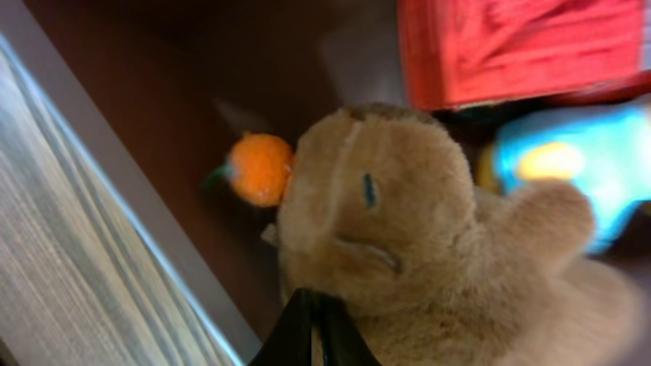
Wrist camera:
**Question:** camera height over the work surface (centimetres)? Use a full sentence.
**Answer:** The lens's height over the work surface is 15.6 cm.

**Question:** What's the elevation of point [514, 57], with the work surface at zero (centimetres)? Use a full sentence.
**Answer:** Measured up from the work surface, point [514, 57] is at 6.5 cm.

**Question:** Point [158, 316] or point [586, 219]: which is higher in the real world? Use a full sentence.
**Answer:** Of point [158, 316] and point [586, 219], point [586, 219] is higher.

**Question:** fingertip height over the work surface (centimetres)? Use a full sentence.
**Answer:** The tool tip's height over the work surface is 7.3 cm.

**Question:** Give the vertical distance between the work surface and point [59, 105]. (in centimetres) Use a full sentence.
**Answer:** Relative to the work surface, the height of point [59, 105] is 8.6 cm.

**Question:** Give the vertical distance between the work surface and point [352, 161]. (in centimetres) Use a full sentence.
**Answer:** Measured up from the work surface, point [352, 161] is at 6.6 cm.

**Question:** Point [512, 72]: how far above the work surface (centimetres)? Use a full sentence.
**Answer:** Measured up from the work surface, point [512, 72] is at 6.5 cm.

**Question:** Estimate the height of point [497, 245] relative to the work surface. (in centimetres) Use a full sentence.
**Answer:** Relative to the work surface, the height of point [497, 245] is 7.0 cm.

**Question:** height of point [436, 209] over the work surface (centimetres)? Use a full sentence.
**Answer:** Point [436, 209] is 7.3 cm above the work surface.

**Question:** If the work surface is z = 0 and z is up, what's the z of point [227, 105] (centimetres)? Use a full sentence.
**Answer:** Point [227, 105] is 0.0 cm above the work surface.

